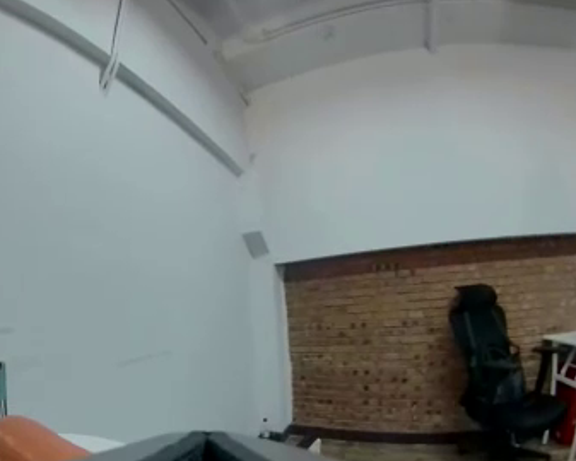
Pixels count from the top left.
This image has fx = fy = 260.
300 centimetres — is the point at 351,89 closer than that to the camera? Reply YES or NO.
YES
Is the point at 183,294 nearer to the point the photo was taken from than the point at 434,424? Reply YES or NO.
YES
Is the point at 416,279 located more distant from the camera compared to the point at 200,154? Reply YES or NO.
YES
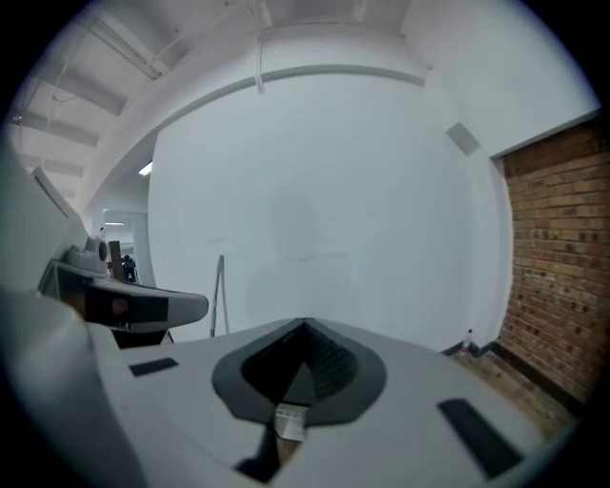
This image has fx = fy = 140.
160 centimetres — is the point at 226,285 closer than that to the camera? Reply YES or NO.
YES
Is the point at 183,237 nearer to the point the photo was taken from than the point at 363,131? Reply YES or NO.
NO
